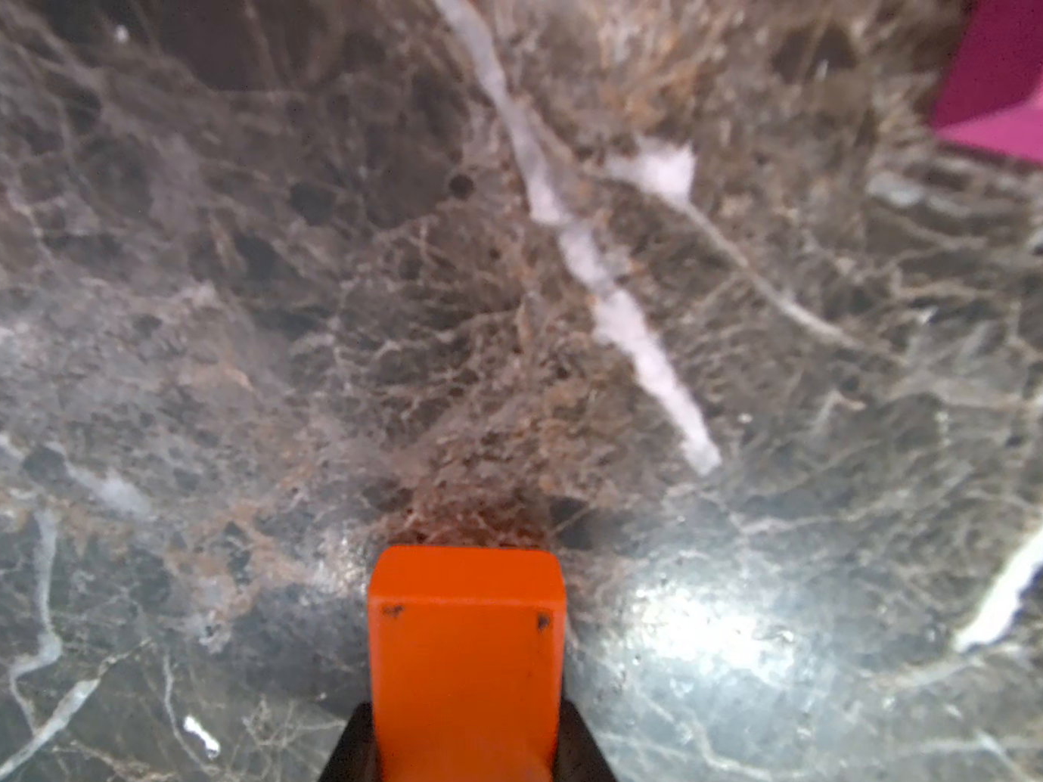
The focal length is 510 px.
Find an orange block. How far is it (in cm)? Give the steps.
Position in the image: (464, 609)
Edges: (375, 727), (556, 727)
Apparent span = 556 - 375 = 181 px
Actual span ~ 2.8 cm
Depth = focal length * actual span / apparent span = 510 * 2.8 / 181 = 7.9 cm
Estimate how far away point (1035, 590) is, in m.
0.083
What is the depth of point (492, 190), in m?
0.072
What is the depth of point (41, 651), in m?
0.101
